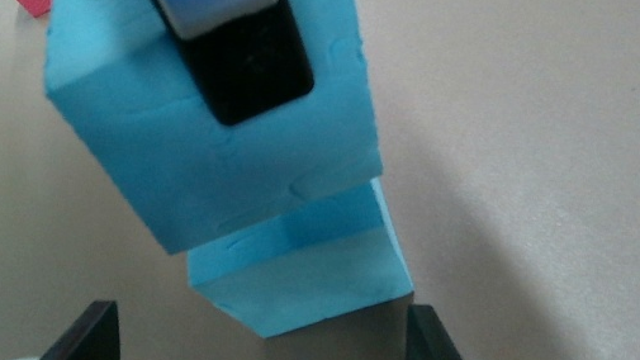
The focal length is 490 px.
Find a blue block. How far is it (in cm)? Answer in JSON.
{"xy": [320, 261], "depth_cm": 15.6}
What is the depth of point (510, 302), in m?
0.174
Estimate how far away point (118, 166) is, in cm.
10.6
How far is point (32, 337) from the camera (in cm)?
23.3
